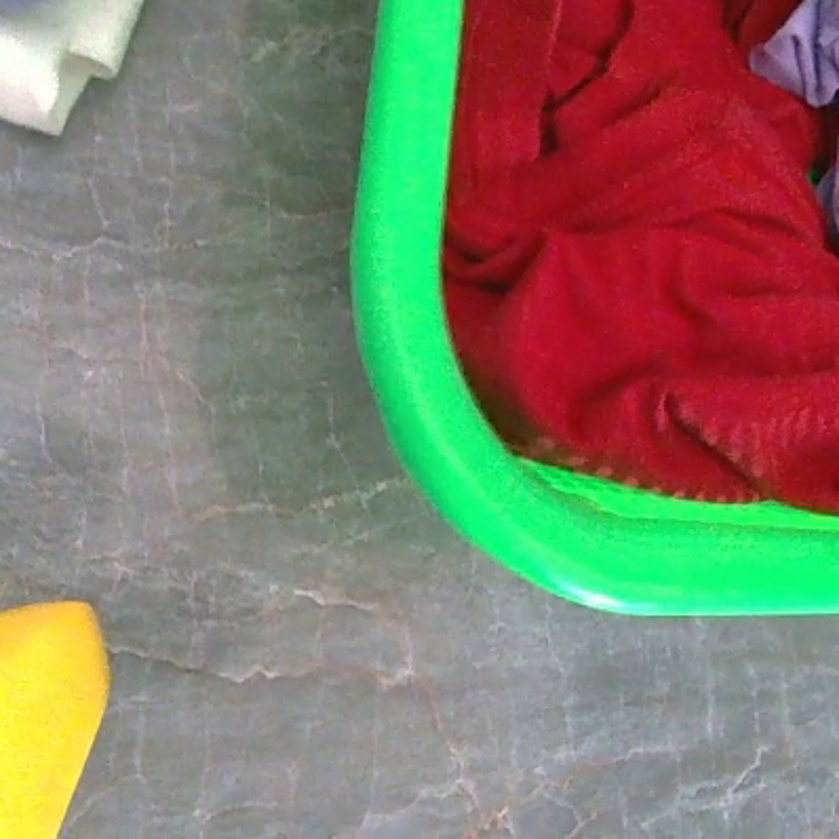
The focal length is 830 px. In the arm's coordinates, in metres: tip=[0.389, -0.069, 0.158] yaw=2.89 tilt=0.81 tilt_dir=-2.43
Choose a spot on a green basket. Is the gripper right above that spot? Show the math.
Green basket: at (386, 249)
Going straight down, the gripper lands at: (227, 559)
Offset right in the picture ≈ 0.004 m
Offset up in the picture ≈ 0.059 m
Picture right, in the arm's axes = (cos(yaw), sin(yaw)) = (cos(2.89), sin(2.89)) = (-0.969, 0.249)
Picture up, in the arm's axes = (-sin(yaw), cos(yaw)) = (-0.249, -0.969)
Move = offset right × picture right + offset up × picture up = 0.004 × (-0.969, 0.249) + 0.059 × (-0.249, -0.969) = (-0.019, -0.056) m
Target = tip + move = (0.389, -0.069) + (-0.019, -0.056) = (0.370, -0.125) m
Length of the move = √((-0.019)² + (-0.056)²) = 0.059 m
Lined up (within 0.02 m)? 0.059 ≥ 0.02, so no
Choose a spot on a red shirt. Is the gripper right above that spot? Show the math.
Red shirt: at (656, 249)
Going straight down, the gripper lands at: (227, 559)
Offset right in the picture ≈ 0.099 m
Offset up in the picture ≈ 0.082 m
Picture right, in the arm's axes = (cos(yaw), sin(yaw)) = (cos(2.89), sin(2.89)) = (-0.969, 0.249)
Picture up, in the arm's axes = (-sin(yaw), cos(yaw)) = (-0.249, -0.969)
Move = offset right × picture right + offset up × picture up = 0.099 × (-0.969, 0.249) + 0.082 × (-0.249, -0.969) = (-0.116, -0.055) m
Target = tip + move = (0.389, -0.069) + (-0.116, -0.055) = (0.273, -0.124) m
Length of the move = √((-0.116)² + (-0.055)²) = 0.128 m
Lined up (within 0.02 m)? 0.128 ≥ 0.02, so no
